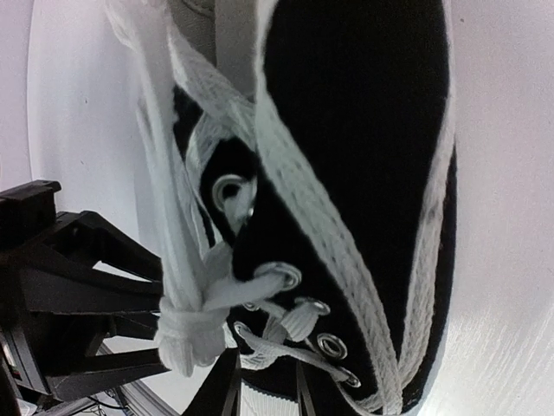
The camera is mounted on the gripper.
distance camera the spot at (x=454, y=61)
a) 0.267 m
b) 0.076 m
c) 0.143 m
b)
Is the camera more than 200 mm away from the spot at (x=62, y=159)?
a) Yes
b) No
a)
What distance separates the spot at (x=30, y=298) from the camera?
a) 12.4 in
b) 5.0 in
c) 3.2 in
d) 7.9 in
c)
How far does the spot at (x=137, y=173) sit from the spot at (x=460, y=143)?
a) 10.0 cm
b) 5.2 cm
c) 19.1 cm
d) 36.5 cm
c)
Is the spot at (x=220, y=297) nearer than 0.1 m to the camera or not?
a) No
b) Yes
b)
